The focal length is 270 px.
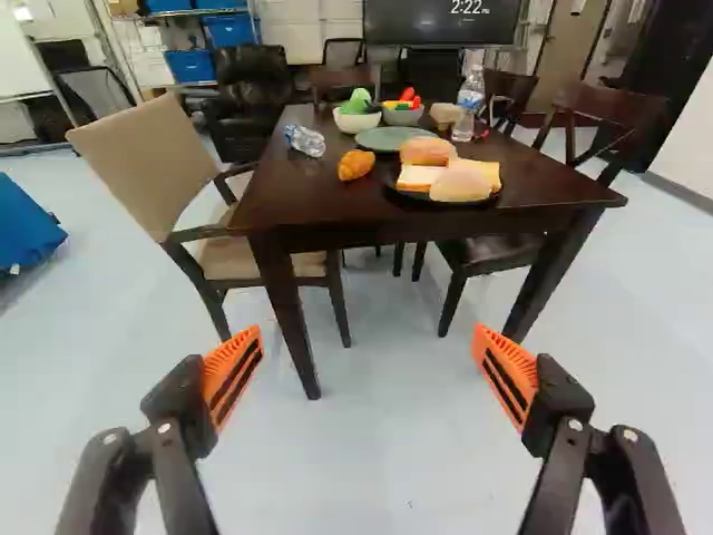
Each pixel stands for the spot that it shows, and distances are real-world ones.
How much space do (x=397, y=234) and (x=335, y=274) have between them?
36.6 cm

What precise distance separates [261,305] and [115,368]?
0.581 m

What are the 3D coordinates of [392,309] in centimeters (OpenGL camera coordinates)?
(11.4, -14.6, -124.0)

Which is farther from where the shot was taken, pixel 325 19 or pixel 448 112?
pixel 325 19

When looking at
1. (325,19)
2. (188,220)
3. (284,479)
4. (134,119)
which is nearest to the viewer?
(134,119)

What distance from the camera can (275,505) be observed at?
0.714 meters

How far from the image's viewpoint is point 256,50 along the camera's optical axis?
8.043 feet

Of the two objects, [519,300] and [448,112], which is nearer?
[519,300]

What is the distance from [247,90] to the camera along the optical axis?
260.7cm

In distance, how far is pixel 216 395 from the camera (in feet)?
0.410

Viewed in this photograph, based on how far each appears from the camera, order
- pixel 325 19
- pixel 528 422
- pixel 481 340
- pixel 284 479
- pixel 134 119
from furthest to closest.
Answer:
pixel 325 19 → pixel 284 479 → pixel 134 119 → pixel 481 340 → pixel 528 422

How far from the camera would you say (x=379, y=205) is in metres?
0.505

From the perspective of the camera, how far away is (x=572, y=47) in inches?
154.25

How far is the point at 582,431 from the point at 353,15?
4252 mm

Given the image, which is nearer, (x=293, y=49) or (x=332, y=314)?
(x=332, y=314)

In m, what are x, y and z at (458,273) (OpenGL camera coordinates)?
(0.297, 0.015, -0.874)

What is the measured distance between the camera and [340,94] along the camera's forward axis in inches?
50.82

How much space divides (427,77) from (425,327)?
313.4 centimetres

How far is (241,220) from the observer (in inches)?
18.12

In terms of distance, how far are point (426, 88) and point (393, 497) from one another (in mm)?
3718

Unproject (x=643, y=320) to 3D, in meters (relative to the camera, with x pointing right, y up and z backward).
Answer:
(1.289, -0.200, -1.211)

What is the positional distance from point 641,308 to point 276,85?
334.4 centimetres

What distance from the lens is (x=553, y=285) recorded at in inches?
27.71
